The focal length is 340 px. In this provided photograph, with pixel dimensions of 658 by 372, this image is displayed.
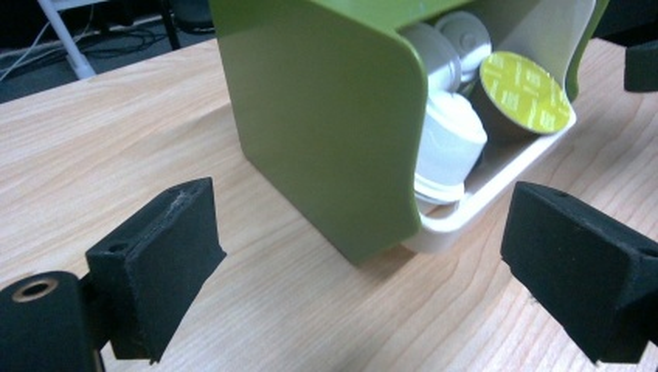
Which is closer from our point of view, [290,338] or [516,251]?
[516,251]

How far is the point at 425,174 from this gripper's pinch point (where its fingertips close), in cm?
4.4

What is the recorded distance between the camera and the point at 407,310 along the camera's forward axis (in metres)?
0.171

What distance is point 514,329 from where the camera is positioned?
16.6cm

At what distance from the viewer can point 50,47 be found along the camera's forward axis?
59.14 inches

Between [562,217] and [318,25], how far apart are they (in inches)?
3.58

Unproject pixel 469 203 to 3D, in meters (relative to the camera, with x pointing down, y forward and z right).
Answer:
(0.008, 0.138, 0.058)

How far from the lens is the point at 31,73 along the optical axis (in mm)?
1445

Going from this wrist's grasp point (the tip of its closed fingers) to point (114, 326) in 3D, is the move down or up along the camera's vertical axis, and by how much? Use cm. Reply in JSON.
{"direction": "down", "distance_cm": 2.0}

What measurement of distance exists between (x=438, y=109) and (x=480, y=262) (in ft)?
0.329

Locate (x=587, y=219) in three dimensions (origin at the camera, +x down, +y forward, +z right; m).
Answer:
(0.006, 0.061, 0.048)

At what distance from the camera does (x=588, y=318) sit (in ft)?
0.200

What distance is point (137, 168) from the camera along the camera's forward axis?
235 mm

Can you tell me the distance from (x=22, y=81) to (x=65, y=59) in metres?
0.203

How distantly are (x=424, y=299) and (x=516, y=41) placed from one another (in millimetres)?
152

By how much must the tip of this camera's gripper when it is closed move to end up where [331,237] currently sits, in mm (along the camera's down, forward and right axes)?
(23, 78, -9)

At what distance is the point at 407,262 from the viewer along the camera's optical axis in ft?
0.621

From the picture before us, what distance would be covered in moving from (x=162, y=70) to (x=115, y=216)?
0.588 ft

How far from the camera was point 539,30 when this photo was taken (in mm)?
177

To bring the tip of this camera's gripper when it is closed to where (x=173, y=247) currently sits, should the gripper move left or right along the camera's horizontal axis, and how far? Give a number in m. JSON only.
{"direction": "left", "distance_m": 0.045}

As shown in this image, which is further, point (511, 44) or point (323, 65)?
point (511, 44)

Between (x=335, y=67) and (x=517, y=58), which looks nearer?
(x=335, y=67)

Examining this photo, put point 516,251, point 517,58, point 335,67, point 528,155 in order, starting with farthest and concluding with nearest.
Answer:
point 517,58
point 528,155
point 335,67
point 516,251

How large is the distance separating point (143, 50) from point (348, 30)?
1811 millimetres

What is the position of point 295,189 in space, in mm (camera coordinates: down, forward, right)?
(3, 196, -19)

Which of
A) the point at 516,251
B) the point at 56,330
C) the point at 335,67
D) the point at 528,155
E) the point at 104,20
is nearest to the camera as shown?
the point at 56,330

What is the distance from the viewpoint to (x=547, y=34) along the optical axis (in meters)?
0.176
